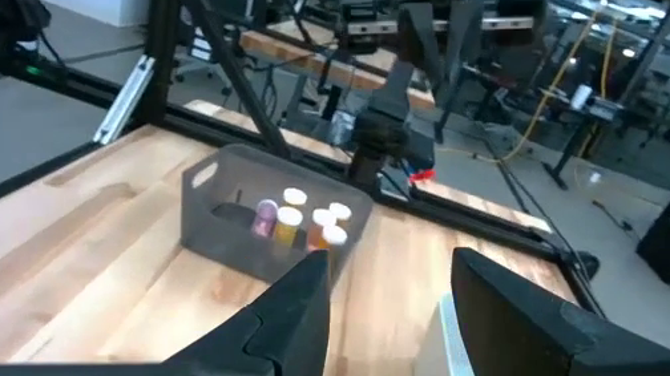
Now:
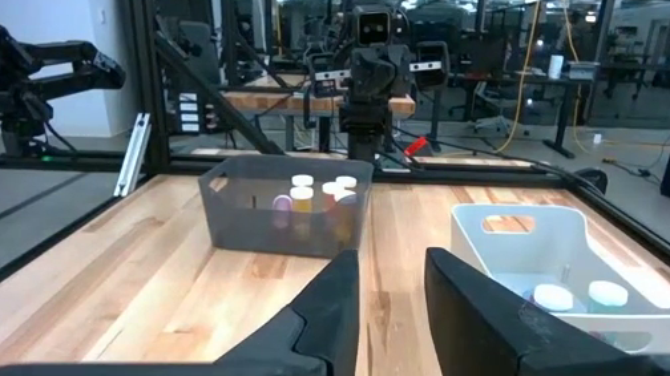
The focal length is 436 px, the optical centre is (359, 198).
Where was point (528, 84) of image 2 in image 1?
[549, 105]
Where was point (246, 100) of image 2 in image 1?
[266, 45]
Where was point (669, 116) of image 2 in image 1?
[668, 174]
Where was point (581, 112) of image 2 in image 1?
[589, 146]
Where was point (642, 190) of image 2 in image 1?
[619, 243]
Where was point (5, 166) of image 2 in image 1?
out of view
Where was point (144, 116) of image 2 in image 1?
[148, 59]
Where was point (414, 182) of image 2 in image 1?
[408, 212]
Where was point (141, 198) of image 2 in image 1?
[121, 152]
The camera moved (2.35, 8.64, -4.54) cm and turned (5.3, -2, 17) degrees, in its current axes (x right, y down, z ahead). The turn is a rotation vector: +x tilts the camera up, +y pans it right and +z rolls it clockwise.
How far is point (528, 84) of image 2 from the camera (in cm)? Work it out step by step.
Same point in image 1: (549, 105)
Lens distortion: small
Corrected for the turn = (549, 105) rotated by (-5.3, 2, -17) degrees = (533, 92)
Disparity in y = 92 - 84 = 8 px, too small to triangulate
Depth ≈ 410.2 cm
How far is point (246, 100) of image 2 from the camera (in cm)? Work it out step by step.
Same point in image 1: (266, 45)
Lens distortion: small
Corrected for the turn = (266, 45) rotated by (-5.3, 2, -17) degrees = (250, 120)
Disparity in y = 120 - 100 = 20 px
Pixels from centre = 120 - 198 = -78 px
Depth = (focal length × move down - pixels from centre × move ahead) / disparity = (436 × 8.64 - (-78) × (-4.54)) / 20 = (3767.04 - 354.12) / 20 = 3412.92 / 20 = 170.6 cm
